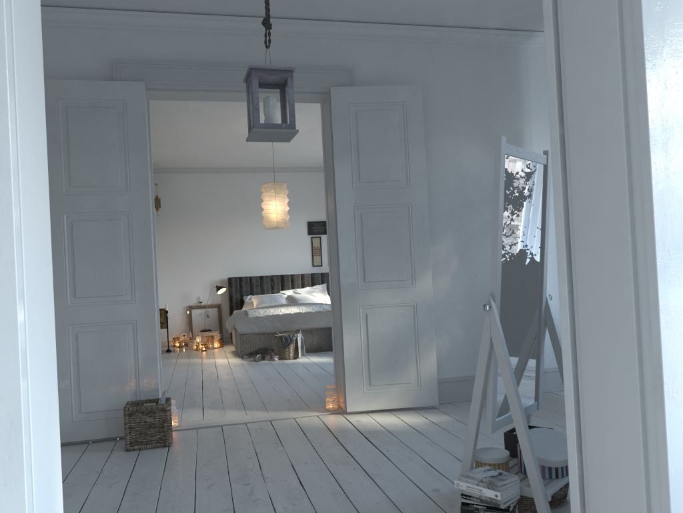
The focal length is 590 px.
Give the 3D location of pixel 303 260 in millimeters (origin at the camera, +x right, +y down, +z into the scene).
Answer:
(-643, -109, 9909)

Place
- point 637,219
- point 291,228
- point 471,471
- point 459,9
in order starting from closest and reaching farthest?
point 637,219
point 471,471
point 459,9
point 291,228

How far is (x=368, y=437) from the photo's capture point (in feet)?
11.9

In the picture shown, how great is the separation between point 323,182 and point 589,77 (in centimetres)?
864

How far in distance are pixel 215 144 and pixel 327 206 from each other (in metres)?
3.88

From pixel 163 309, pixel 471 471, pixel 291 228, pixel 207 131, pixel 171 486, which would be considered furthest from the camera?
pixel 291 228

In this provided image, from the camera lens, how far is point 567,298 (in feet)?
5.32

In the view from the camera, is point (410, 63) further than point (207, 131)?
No

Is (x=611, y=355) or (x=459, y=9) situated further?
(x=459, y=9)

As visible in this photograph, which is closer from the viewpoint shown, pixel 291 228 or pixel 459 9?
pixel 459 9

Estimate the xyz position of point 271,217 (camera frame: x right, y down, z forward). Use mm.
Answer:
(-820, -581, 6892)

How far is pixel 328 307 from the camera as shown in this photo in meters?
7.82

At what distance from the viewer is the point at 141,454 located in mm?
3494

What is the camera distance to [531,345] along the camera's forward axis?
100 inches

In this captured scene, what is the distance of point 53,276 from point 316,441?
1.97m

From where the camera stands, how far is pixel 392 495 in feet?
8.72

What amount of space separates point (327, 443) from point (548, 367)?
2.08 meters

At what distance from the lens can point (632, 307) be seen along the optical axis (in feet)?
4.51

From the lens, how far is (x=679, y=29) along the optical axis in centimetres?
131

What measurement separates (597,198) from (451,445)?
222cm

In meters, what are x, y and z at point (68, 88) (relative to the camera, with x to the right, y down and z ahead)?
(-1.77, -1.16, 3.83)

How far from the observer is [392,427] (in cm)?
381

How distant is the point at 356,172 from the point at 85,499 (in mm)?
2654
